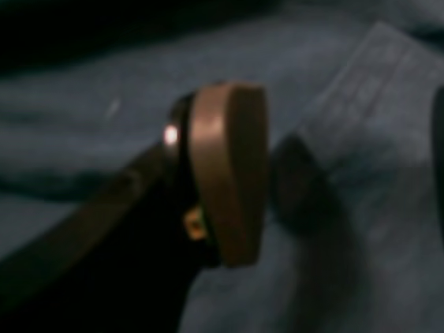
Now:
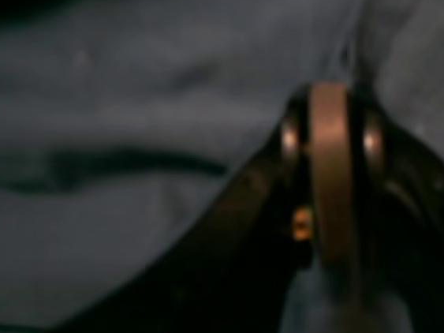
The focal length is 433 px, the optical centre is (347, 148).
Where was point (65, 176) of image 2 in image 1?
[78, 186]
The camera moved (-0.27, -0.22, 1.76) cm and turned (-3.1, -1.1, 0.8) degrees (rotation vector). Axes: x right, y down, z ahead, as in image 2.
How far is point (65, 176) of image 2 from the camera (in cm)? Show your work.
Match in image 1: (78, 186)
Lens distortion: small
Corrected for the turn = (78, 186) rotated by (3.1, 1.1, -0.8) degrees = (91, 166)
Parallax in x = 91 - 65 = 26 px
Pixels from centre = 91 - 347 = -256 px
Depth = (focal length * move right - pixels from centre * move ahead) / parallax = (433 * (-0.27) - (-256) * 1.76) / 26 = (-116.91 - (-450.56)) / 26 = 333.65 / 26 = 12.8 cm
